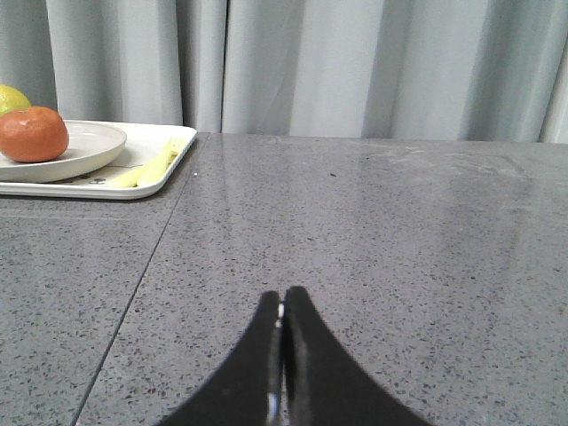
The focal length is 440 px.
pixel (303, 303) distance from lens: 10.3 cm
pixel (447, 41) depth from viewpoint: 67.1 cm
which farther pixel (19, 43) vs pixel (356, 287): Pixel (19, 43)
